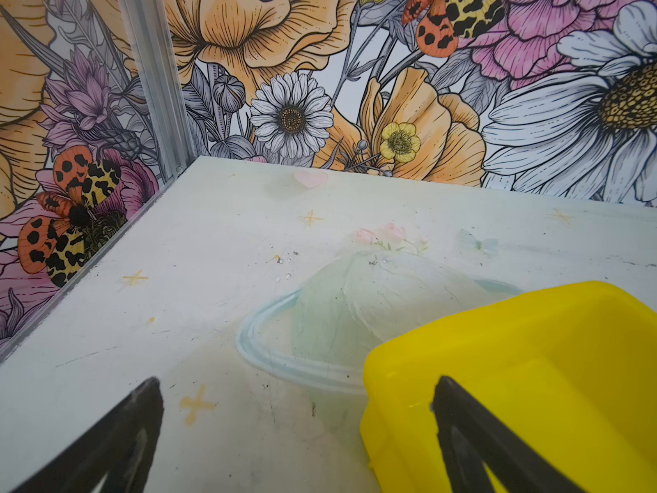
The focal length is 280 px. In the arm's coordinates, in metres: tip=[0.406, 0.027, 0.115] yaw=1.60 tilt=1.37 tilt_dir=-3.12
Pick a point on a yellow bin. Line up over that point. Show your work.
Yellow bin: at (586, 374)
Spot straight below the gripper: (292, 484)
Error right in the image ~ 0.197 m
Error up in the image ~ 0.048 m
Image right, in the arm's axes = (cos(yaw), sin(yaw)) = (cos(1.60), sin(1.60)) = (-0.029, 1.000)
Image up, in the arm's axes = (-sin(yaw), cos(yaw)) = (-1.000, -0.029)
Move = error right * image right + error up * image up = 0.197 * (-0.029, 1.000) + 0.048 * (-1.000, -0.029) = (-0.054, 0.196) m
New position = tip + move = (0.406, 0.027) + (-0.054, 0.196) = (0.352, 0.223) m
Distance to move = sqrt((-0.054)**2 + 0.196**2) = 0.203 m
Lined up already (within 0.02 m)? 0.203 >= 0.02, so no
